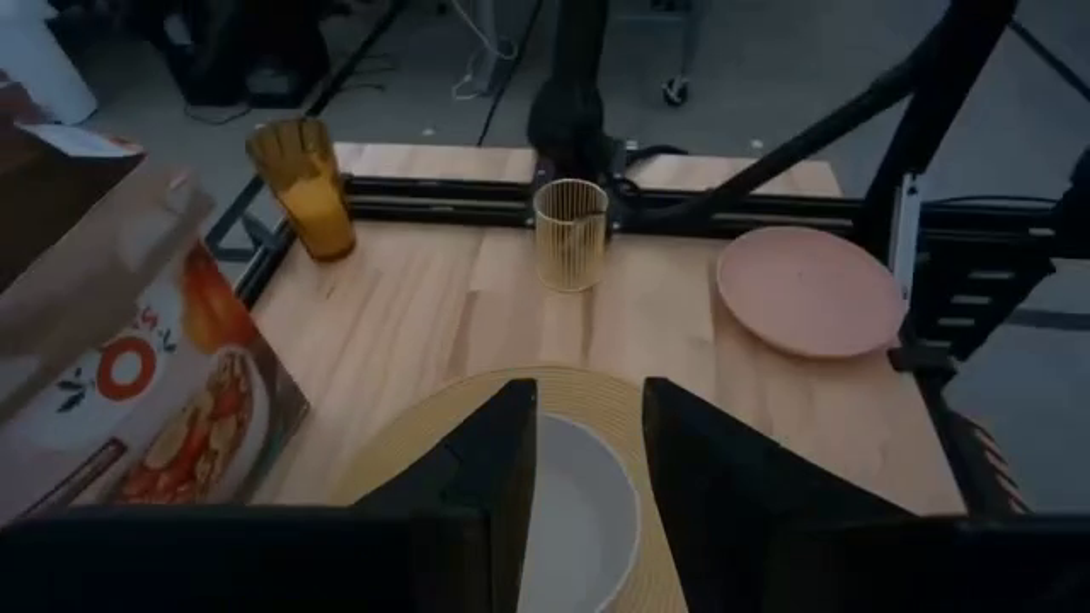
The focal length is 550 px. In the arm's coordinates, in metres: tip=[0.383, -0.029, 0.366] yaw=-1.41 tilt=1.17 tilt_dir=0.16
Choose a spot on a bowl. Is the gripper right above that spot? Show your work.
Bowl: pixel (586, 494)
Going straight down, the gripper lands: below the image
Offset right in the image ≈ 0.018 m
Offset up in the image ≈ 0.165 m
Image right, in the arm's axes = (cos(yaw), sin(yaw)) = (cos(-1.41), sin(-1.41)) = (0.160, -0.987)
Image up, in the arm's axes = (-sin(yaw), cos(yaw)) = (0.987, 0.160)
Move = offset right · image right + offset up · image up = 0.018 · (0.160, -0.987) + 0.165 · (0.987, 0.160) = (0.166, 0.009) m
Target = tip + move = (0.383, -0.029) + (0.166, 0.009) = (0.549, -0.020) m
Distance to move = √(0.166² + 0.009²) = 0.166 m
Lined up (within 0.02 m)? 0.166 ≥ 0.02, so no
